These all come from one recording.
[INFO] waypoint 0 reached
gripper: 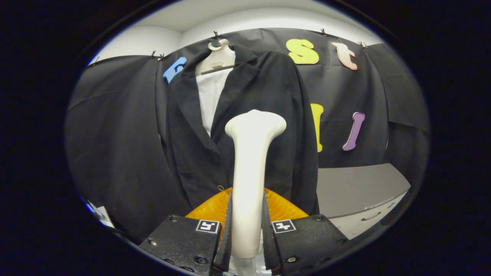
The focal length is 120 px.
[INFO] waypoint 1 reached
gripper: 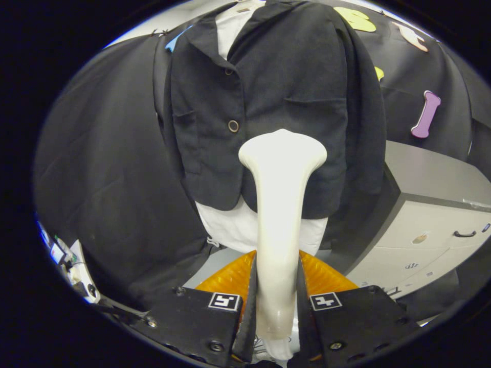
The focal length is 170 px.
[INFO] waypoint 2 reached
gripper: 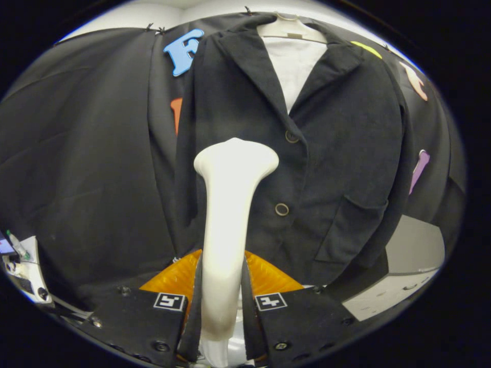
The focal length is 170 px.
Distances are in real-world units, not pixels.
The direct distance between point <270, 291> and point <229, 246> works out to 48 millimeters.
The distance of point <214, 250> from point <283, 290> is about 57 millimeters.
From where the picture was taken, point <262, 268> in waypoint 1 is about 102 millimeters away.
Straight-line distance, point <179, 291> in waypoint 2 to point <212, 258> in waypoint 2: 38 millimeters.
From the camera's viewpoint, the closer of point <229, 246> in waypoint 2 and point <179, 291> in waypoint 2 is point <179, 291> in waypoint 2.
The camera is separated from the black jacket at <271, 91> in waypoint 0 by 256 millimeters.
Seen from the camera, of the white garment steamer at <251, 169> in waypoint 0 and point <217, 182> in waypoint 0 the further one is point <217, 182> in waypoint 0.
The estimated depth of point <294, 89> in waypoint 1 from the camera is 178 millimeters.
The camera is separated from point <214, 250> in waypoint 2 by 104 millimeters.
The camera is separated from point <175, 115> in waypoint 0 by 305 millimeters.
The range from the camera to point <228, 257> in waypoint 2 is 102 millimeters.
